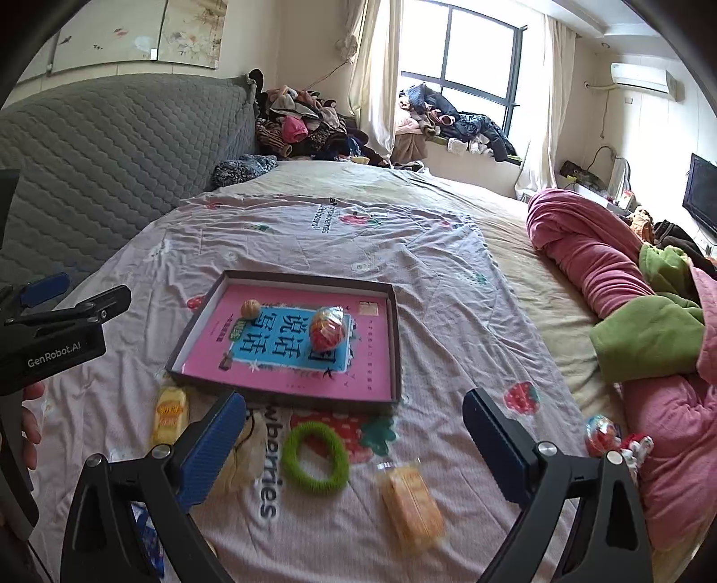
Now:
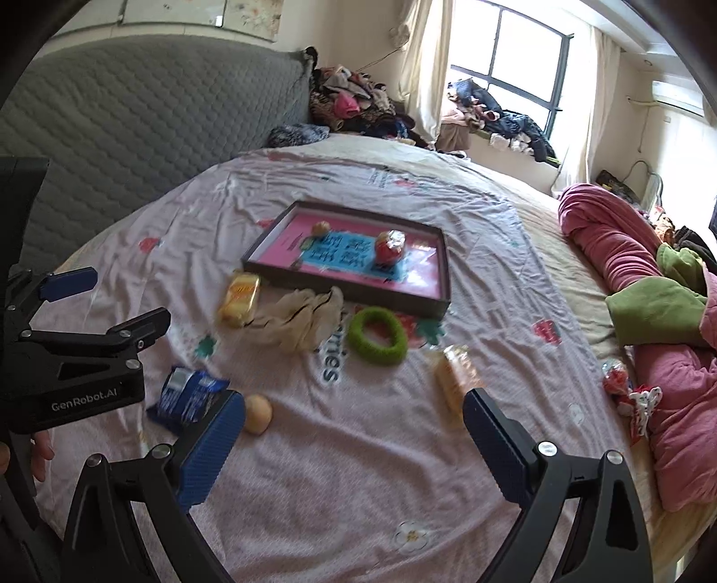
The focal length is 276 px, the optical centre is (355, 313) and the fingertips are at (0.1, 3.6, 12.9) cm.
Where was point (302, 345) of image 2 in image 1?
[231, 488]
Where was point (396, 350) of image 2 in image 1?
[334, 484]
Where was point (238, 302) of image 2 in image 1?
[166, 429]
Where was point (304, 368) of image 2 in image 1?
[240, 504]
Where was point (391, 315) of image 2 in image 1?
[331, 430]
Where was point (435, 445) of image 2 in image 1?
[385, 574]
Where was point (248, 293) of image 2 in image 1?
[174, 417]
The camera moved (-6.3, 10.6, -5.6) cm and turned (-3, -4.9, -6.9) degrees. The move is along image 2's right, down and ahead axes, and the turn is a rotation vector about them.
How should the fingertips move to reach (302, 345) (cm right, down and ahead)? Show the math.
In image 1: (231, 488)
Lens distortion: too large to triangulate
Depth ≈ 27.4 cm
Right of the camera = (x − centre x) × depth ÷ focal length = (302 − 355) × 27.4 ÷ 276 = -5.3 cm
Down from the camera = (y − centre y) × depth ÷ focal length = (345 − 313) × 27.4 ÷ 276 = 3.2 cm
Offset = (right, down, depth) − fingertips = (-5.3, 3.2, 27.4) − (0.1, 3.6, 12.9) = (-5.4, -0.4, 14.5) cm
Would the fingertips close on that exact spot? no
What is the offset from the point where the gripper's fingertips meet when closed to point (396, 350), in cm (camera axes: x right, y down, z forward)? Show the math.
In image 1: (334, 484)
Lens distortion: too large to triangulate
Depth ≈ 29.2 cm
Right of the camera = (x − centre x) × depth ÷ focal length = (396 − 355) × 29.2 ÷ 276 = 4.3 cm
Down from the camera = (y − centre y) × depth ÷ focal length = (350 − 313) × 29.2 ÷ 276 = 3.9 cm
Offset = (right, down, depth) − fingertips = (4.3, 3.9, 29.2) − (0.1, 3.6, 12.9) = (4.2, 0.3, 16.3) cm
Would the fingertips close on that exact spot? no
